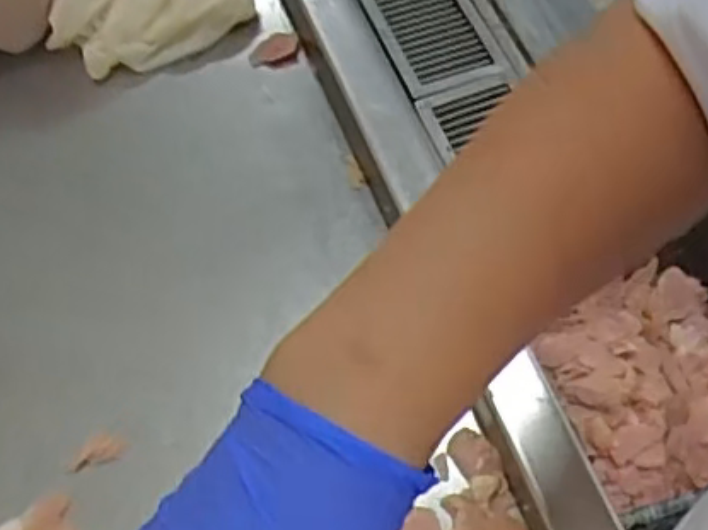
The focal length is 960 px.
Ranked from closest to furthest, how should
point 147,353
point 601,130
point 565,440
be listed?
point 601,130 < point 565,440 < point 147,353

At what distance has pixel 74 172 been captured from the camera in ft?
2.409

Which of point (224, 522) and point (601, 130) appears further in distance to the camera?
point (601, 130)

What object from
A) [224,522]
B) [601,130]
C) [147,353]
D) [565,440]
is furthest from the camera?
[147,353]

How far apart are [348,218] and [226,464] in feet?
1.258

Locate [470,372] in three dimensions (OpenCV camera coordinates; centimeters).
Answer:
(3.5, 3.2, 28.6)

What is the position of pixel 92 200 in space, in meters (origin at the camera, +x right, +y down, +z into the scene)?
(-0.185, -0.046, 0.722)

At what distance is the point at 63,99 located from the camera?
766mm

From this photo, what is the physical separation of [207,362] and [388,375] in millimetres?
391

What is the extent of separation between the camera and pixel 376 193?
0.648 metres

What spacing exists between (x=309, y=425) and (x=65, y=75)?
0.579 m

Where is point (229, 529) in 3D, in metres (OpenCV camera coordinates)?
(-0.034, 0.074, 0.274)

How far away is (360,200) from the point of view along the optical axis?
660 millimetres

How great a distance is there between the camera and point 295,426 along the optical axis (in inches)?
10.77

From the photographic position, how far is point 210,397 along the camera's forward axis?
2.111 ft

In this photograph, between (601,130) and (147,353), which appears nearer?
(601,130)

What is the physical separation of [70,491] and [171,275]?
159mm

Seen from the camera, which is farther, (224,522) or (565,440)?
(565,440)

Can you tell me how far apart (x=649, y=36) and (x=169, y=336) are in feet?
1.391

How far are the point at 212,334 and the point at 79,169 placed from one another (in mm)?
172

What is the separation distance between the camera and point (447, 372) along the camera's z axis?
0.284m

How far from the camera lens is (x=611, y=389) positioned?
1.015m

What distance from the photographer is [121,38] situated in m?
0.770
